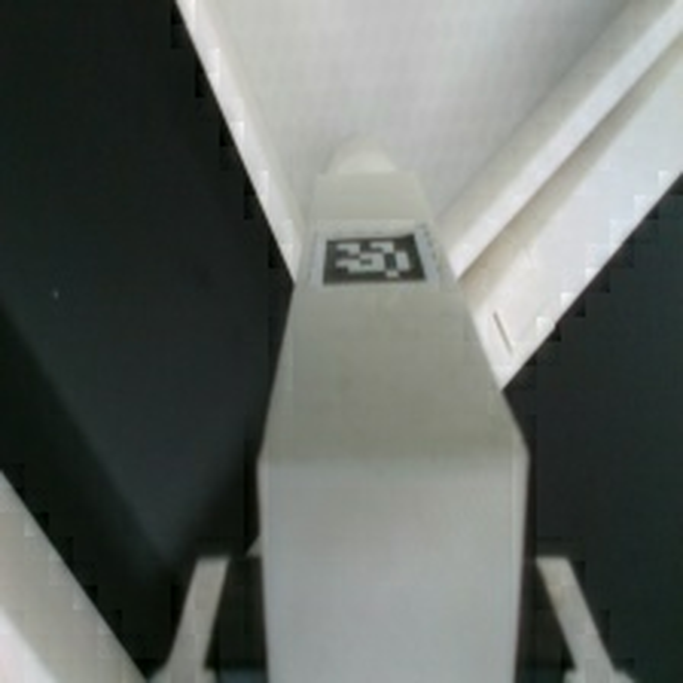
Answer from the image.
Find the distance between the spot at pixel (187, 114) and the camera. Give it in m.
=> Somewhere near 0.183m.
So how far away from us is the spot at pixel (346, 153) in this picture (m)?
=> Estimated at 0.183m.
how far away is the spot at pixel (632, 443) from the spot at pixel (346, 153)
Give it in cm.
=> The distance is about 15.0cm.
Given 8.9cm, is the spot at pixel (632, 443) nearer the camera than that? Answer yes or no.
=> no
